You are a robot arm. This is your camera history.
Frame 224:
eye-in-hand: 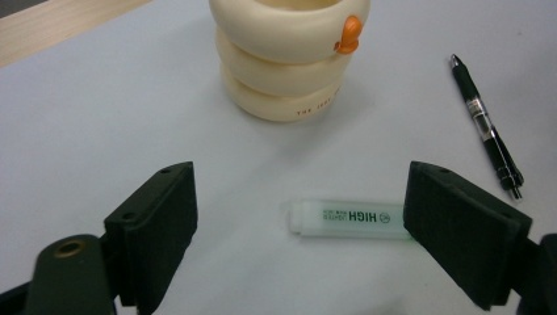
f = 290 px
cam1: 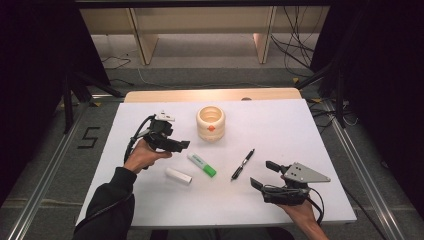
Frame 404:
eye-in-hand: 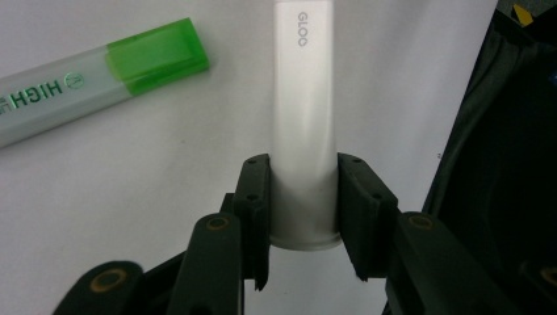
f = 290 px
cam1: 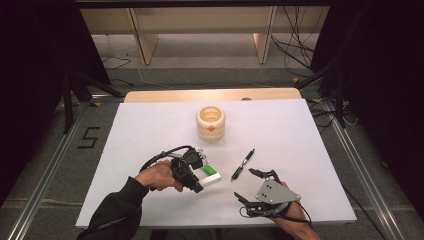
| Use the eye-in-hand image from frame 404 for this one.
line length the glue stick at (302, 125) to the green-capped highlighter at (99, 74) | 10.1 cm |
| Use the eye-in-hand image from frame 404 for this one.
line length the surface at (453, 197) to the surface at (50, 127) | 29.5 cm |
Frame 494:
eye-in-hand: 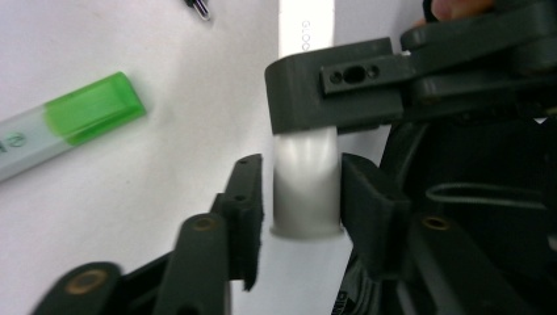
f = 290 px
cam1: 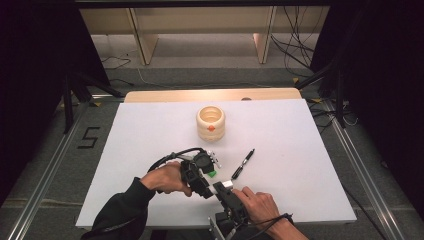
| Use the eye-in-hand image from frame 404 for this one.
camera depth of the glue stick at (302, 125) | 7.6 cm |
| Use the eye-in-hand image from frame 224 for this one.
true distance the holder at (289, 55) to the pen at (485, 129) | 18.7 cm |
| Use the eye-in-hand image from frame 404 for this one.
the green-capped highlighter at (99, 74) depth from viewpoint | 12.3 cm |
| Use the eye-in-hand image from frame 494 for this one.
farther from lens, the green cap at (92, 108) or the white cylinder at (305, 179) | the green cap |
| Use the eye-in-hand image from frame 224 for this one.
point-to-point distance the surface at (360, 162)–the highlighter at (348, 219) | 5.6 cm |
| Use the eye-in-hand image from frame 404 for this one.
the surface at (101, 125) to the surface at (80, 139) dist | 1.2 cm |
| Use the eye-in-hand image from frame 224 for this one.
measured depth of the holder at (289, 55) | 16.8 cm |
